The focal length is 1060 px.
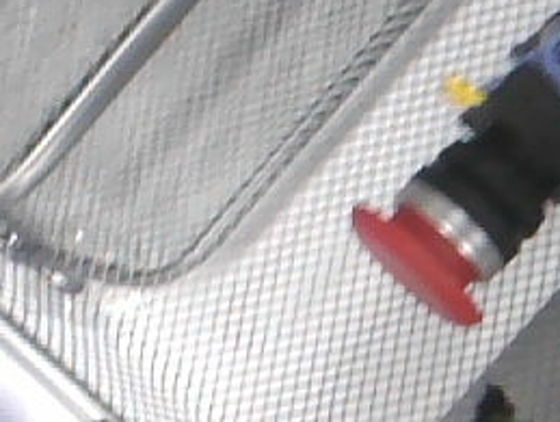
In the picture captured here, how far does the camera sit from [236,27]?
364 mm

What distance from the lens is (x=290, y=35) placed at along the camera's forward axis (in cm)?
36.3

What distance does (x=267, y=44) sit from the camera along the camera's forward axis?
364 millimetres

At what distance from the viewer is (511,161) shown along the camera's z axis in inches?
9.18

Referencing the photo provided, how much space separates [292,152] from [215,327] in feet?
0.22

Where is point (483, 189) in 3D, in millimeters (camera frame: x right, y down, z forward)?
(44, -5, 231)

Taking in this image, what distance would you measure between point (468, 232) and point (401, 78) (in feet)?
0.46

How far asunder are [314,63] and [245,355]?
103 mm

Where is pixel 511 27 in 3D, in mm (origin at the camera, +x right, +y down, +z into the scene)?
(77, -61, 358)

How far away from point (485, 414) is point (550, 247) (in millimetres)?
247

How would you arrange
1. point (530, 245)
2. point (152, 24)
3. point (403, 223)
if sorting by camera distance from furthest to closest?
point (530, 245) > point (403, 223) > point (152, 24)

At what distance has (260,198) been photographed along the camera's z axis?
0.37 metres

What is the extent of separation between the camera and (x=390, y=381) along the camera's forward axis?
0.36m

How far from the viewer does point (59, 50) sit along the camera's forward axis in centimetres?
37.1

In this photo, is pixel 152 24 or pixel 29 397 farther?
pixel 29 397

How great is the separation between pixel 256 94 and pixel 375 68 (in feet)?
0.14

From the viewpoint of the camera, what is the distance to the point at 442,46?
36.0 cm

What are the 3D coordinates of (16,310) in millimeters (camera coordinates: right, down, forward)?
(-62, 23, 247)

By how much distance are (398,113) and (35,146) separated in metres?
0.17

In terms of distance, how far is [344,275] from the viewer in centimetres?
36.1

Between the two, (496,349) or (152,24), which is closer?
(152,24)

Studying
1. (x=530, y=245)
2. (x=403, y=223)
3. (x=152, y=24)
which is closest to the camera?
(x=152, y=24)

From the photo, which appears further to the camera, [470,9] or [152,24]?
[470,9]
